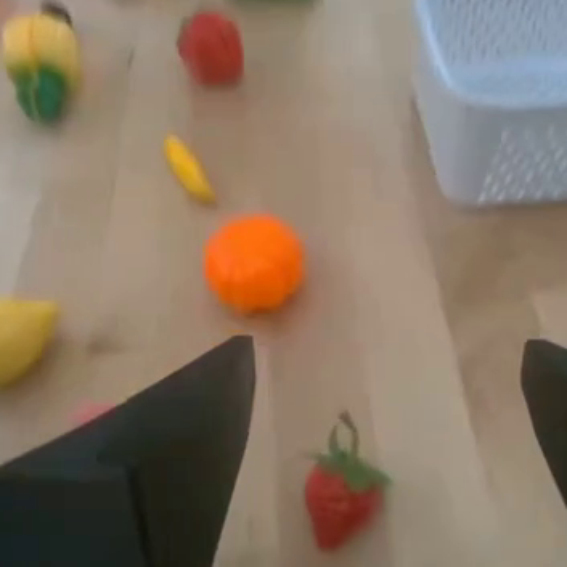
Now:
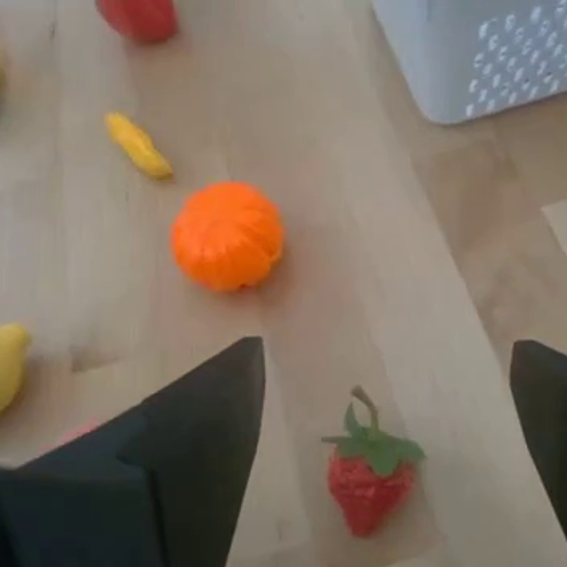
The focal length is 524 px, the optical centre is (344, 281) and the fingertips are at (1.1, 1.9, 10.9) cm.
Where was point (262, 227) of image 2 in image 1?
[286, 262]
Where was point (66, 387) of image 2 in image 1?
[81, 367]
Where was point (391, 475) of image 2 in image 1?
[363, 494]
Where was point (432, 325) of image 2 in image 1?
[419, 374]
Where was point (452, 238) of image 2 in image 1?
[448, 305]
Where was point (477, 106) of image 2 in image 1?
[489, 196]
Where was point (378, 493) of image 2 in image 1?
[348, 510]
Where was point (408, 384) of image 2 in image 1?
[389, 421]
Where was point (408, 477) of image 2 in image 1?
[376, 502]
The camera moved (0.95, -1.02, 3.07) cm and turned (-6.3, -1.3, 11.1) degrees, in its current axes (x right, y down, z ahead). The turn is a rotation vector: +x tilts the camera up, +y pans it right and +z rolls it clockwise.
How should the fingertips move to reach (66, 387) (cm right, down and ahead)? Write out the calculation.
Same point in image 1: (81, 367)
Lens distortion: small
Corrected for the turn = (81, 367) rotated by (6.3, 1.3, -11.1) degrees = (115, 355)
Parallax in x = 115 - 66 = 49 px
Pixels from centre = 115 - 344 = -229 px
Depth = (focal length · move right - pixels from centre · move ahead) / parallax = (524 · 0.95 - (-229) · 3.07) / 49 = (497.8 - (-703.03)) / 49 = 1200.83 / 49 = 24.5 cm
Right of the camera = (x - centre x) · depth / focal length = (66 - 344) · 24.5 / 524 = -13.0 cm
Down from the camera = (y - centre y) · depth / focal length = (387 - 281) · 24.5 / 524 = 5.0 cm
From the fingertips = (right, down, depth) - fingertips = (-13.0, 5.0, 24.5) - (1.1, 1.9, 10.9) = (-14.1, 3.1, 13.6) cm
Would the fingertips close on that exact spot? no
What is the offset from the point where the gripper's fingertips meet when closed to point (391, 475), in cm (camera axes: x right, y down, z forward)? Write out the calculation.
Same point in image 1: (363, 494)
Lens distortion: small
Corrected for the turn = (363, 494) rotated by (6.3, 1.3, -11.1) degrees = (408, 422)
Parallax in y = 422 - 475 = -53 px
Pixels from centre = 422 - 281 = 141 px
Depth = (focal length · move down - pixels from centre · move ahead) / parallax = (524 · (-1.02) - 141 · 3.07) / (-53) = (-534.48 - 432.87) / (-53) = -967.35 / (-53) = 18.3 cm
Right of the camera = (x - centre x) · depth / focal length = (391 - 344) · 18.3 / 524 = 1.6 cm
Down from the camera = (y - centre y) · depth / focal length = (475 - 281) · 18.3 / 524 = 6.8 cm
From the fingertips = (right, down, depth) - fingertips = (1.6, 6.8, 18.3) - (1.1, 1.9, 10.9) = (0.5, 4.9, 7.4) cm
Would the fingertips close on that exact spot? no
